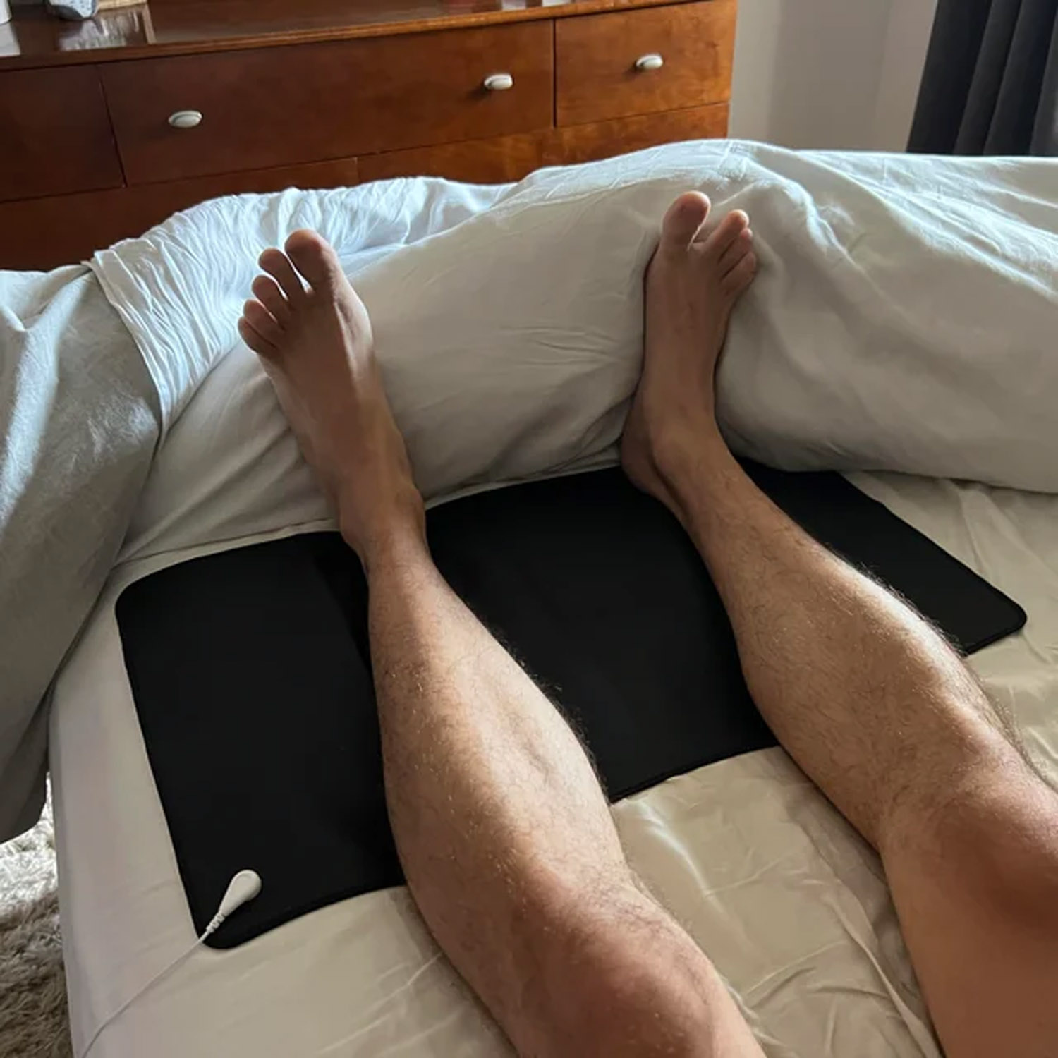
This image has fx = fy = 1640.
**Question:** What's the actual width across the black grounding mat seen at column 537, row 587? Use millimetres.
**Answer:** My estimate is 305 mm.

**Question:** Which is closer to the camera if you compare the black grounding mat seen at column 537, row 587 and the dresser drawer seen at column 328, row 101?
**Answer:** The black grounding mat, it seems.

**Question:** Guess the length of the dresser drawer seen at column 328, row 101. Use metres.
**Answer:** 0.624 m end to end.

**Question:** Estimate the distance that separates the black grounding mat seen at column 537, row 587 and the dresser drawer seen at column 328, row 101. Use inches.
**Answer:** That's roughly 45.3 in.

